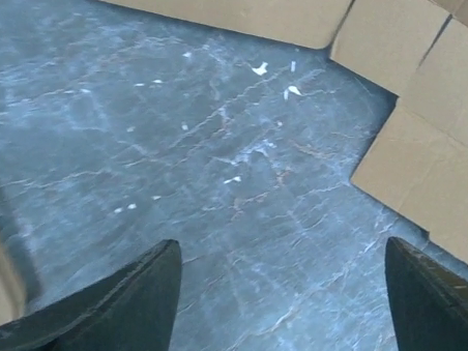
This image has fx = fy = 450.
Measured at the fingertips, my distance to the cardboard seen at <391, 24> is 0.19 m.
